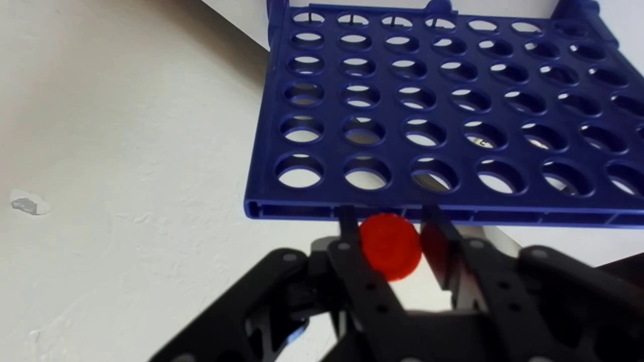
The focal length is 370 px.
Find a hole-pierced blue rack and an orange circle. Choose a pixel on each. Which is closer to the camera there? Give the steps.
Hole-pierced blue rack: pixel (468, 113), depth ≈ 21.6 cm
Orange circle: pixel (390, 237), depth ≈ 15.7 cm
Depths: 15.7 < 21.6
Closer: orange circle
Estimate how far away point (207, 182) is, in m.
0.318
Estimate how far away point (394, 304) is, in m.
0.090
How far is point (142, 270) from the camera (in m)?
0.261
